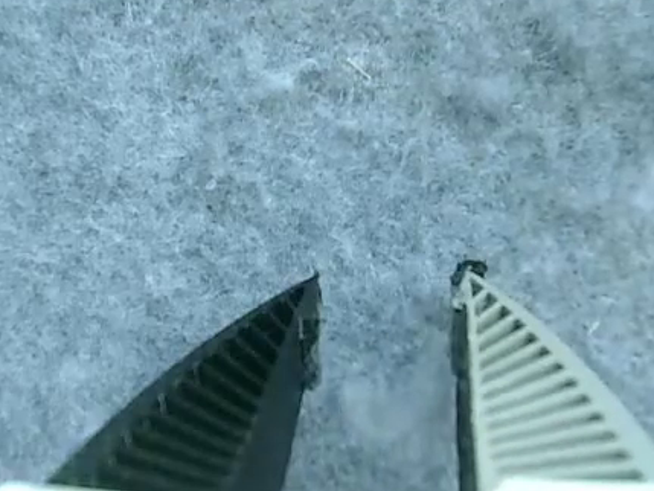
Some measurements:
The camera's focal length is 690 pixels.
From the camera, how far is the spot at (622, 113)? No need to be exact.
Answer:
Looking through the camera, the spot at (622, 113) is about 5 inches away.
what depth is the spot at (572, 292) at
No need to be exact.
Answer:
In this image, the depth of the spot at (572, 292) is roughly 5 inches.
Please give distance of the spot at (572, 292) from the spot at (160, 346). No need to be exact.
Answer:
The distance separating the spot at (572, 292) and the spot at (160, 346) is roughly 3 inches.
